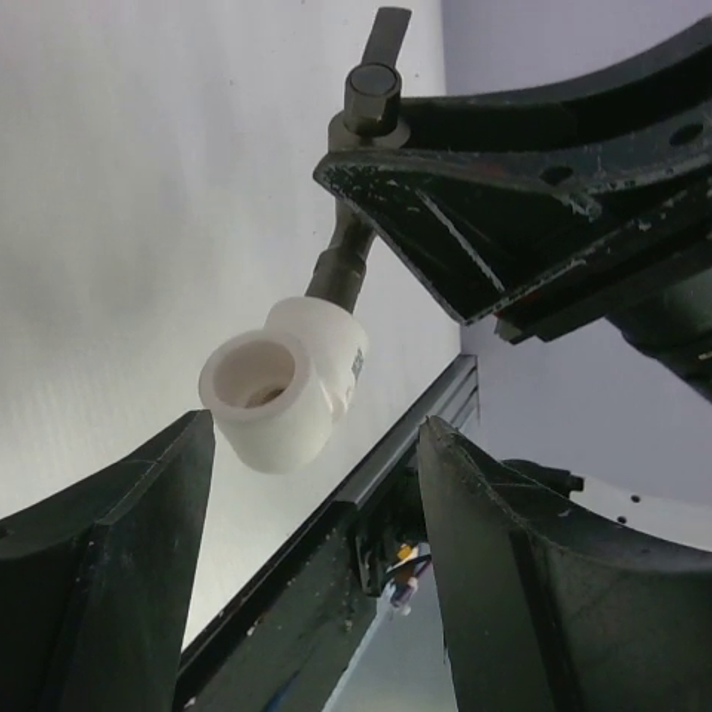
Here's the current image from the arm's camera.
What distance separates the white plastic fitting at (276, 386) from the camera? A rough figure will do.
0.18 m

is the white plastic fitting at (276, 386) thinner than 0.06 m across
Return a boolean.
true

